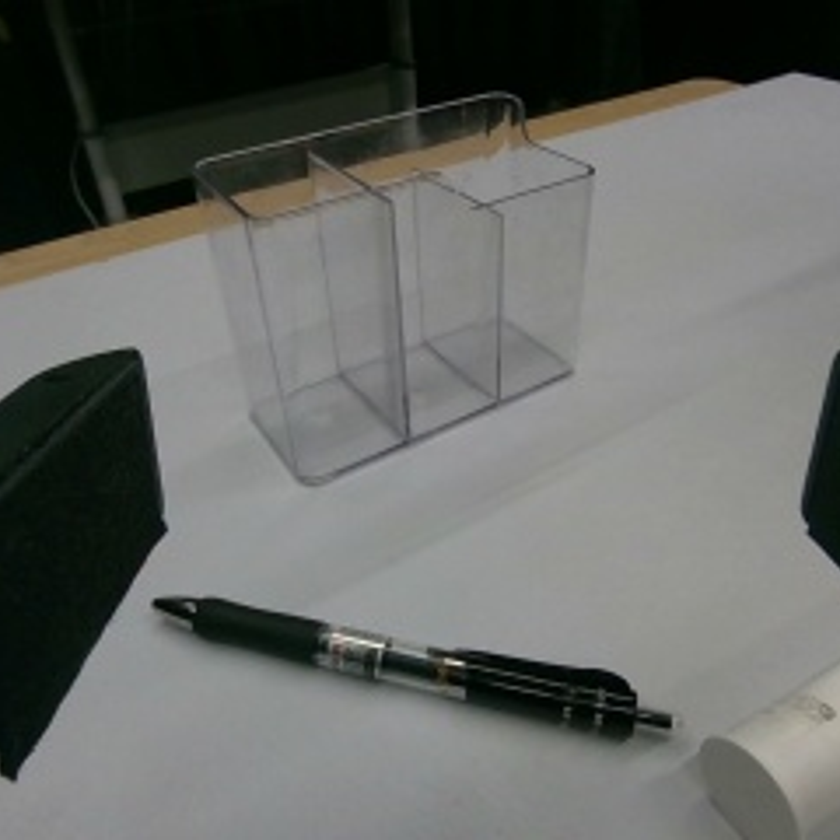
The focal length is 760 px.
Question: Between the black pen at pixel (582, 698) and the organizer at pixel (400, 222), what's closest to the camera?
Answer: black pen

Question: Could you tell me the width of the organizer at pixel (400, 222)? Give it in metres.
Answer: 0.131

